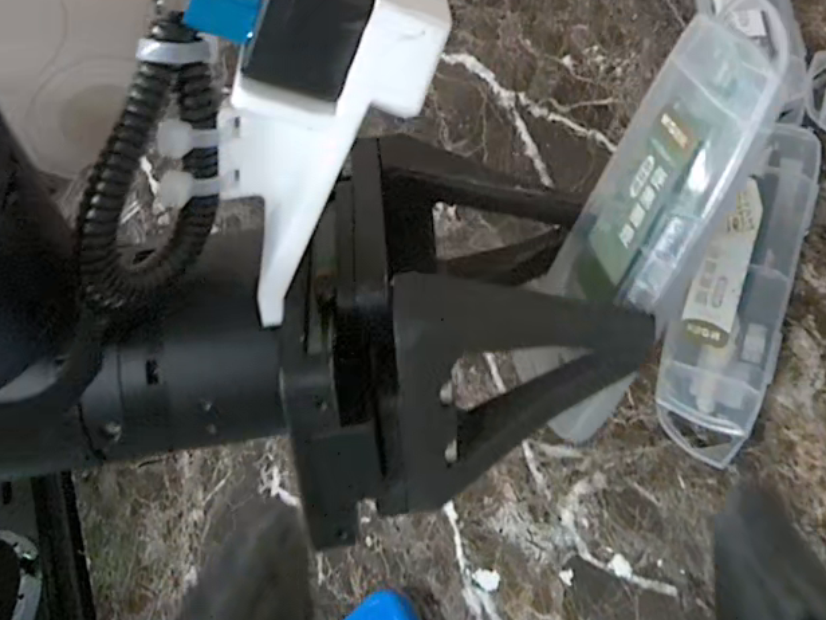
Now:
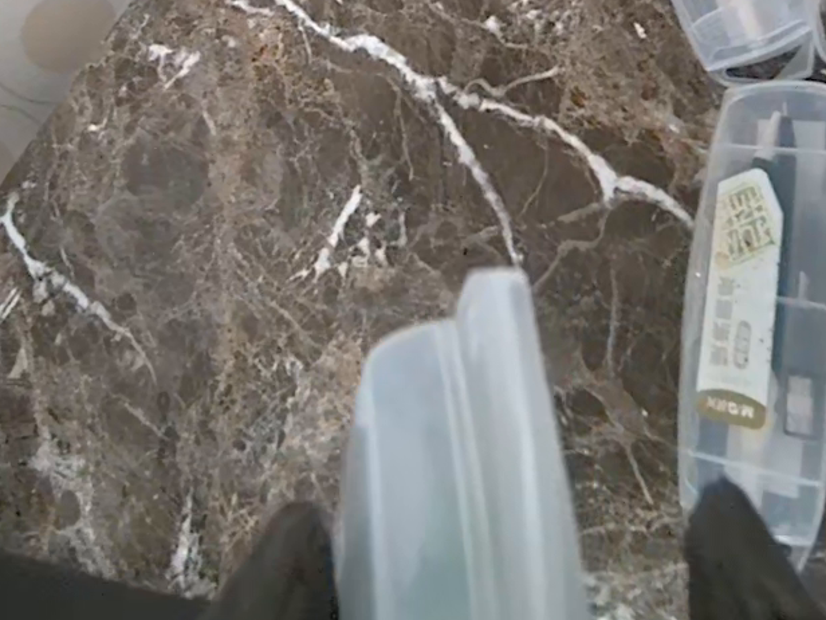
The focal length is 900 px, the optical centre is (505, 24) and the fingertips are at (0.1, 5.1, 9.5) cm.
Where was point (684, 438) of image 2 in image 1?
[667, 352]
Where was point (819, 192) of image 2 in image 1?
[792, 201]
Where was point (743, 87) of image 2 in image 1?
[749, 126]
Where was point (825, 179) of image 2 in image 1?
[797, 193]
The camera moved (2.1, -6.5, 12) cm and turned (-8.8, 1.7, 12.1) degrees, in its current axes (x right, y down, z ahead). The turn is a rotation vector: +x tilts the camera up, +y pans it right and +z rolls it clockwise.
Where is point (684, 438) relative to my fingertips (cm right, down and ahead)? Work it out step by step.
Match in image 1: (667, 352)
Lens distortion: small
Without the rotation = (667, 352) rotated by (8.8, -1.7, -12.1) degrees = (682, 166)
Shift in y = 166 - 438 = -272 px
Pixels from centre = 166 - 24 = 142 px
Depth = (focal length * move down - pixels from centre * move ahead) / shift = (900 * (-6.5) - 142 * 12) / (-272) = (-5850 - 1704) / (-272) = -7554 / (-272) = 27.8 cm
Right of the camera ≈ 5.5 cm
Down from the camera ≈ 11.9 cm
Offset = (right, down, depth) - fingertips = (5.5, 11.9, 27.8) - (0.1, 5.1, 9.5) = (5.4, 6.8, 18.3) cm
Between the fingers? no
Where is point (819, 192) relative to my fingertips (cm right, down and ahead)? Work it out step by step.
Match in image 1: (792, 201)
Lens distortion: small
Without the rotation = (792, 201) rotated by (8.8, -1.7, -12.1) degrees = (775, 1)
Shift in y = 1 - 192 = -191 px
Pixels from centre = 1 - 24 = -23 px
Depth = (focal length * move down - pixels from centre * move ahead) / shift = (900 * (-6.5) - (-23) * 12) / (-191) = (-5850 - (-276)) / (-191) = -5574 / (-191) = 29.2 cm
Right of the camera ≈ 10.2 cm
Down from the camera ≈ 5.1 cm
Offset = (right, down, depth) - fingertips = (10.2, 5.1, 29.2) - (0.1, 5.1, 9.5) = (10.1, 0.0, 19.7) cm
Between the fingers? no
